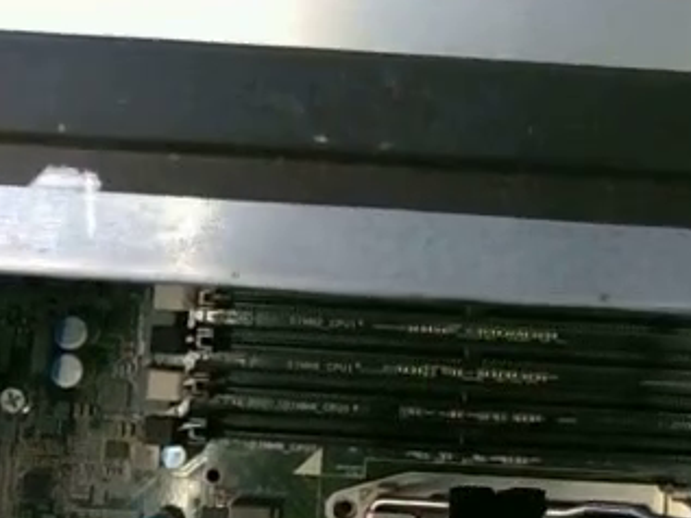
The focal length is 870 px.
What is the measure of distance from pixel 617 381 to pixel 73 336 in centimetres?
13.1

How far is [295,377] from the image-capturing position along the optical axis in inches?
8.45

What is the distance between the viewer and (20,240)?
0.069m

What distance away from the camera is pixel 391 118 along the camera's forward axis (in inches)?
2.56

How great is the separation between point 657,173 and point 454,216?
1.6 centimetres

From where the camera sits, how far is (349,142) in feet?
0.215

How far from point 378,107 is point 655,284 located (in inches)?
0.99

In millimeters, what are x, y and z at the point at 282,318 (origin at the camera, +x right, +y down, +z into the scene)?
(-14, 14, 210)

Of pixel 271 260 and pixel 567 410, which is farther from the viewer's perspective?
pixel 567 410

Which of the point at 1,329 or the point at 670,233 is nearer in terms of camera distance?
the point at 670,233

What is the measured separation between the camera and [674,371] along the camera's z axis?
20.5 cm

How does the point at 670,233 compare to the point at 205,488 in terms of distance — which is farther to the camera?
the point at 205,488

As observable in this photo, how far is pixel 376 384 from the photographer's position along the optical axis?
21.3 centimetres

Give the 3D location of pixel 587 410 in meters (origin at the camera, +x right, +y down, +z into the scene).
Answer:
(0.059, 0.037, 0.208)

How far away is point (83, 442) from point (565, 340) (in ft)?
0.393

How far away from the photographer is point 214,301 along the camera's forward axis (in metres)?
0.210

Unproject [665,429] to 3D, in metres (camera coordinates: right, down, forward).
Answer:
(0.078, 0.042, 0.206)

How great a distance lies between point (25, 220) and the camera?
6.9 centimetres

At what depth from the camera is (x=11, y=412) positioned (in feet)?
0.730

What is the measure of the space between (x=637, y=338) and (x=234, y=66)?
165mm
